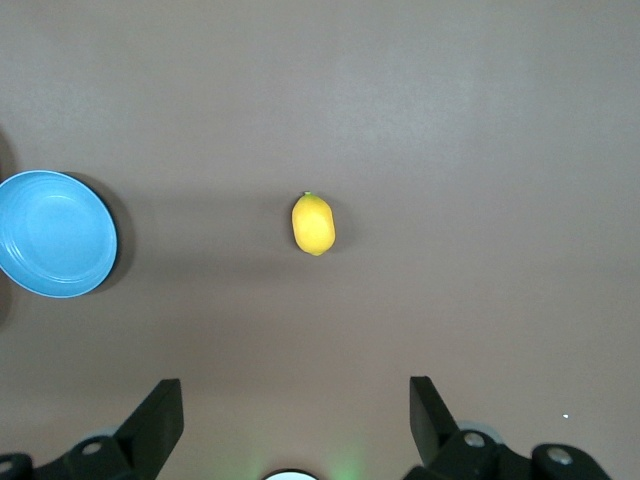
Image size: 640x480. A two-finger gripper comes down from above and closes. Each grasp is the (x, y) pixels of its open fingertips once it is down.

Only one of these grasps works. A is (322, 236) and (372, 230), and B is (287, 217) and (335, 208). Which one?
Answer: B

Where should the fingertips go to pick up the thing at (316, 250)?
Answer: [[287, 228], [339, 219]]

